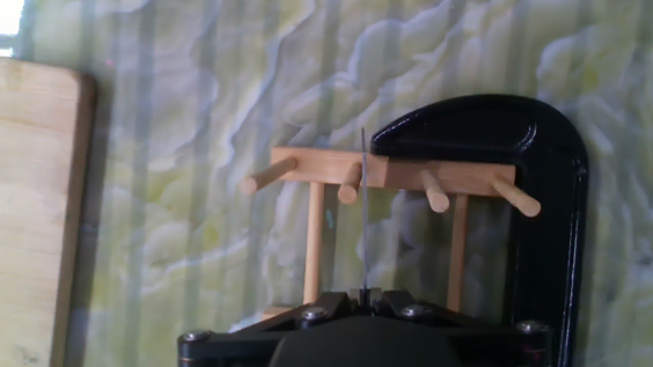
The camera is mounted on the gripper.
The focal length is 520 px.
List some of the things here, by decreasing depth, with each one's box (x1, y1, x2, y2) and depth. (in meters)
1. wooden peg rack: [240, 147, 541, 310], 0.333 m
2. wooden cutting board: [0, 59, 94, 367], 0.332 m
3. black curved plastic object: [370, 95, 588, 367], 0.330 m

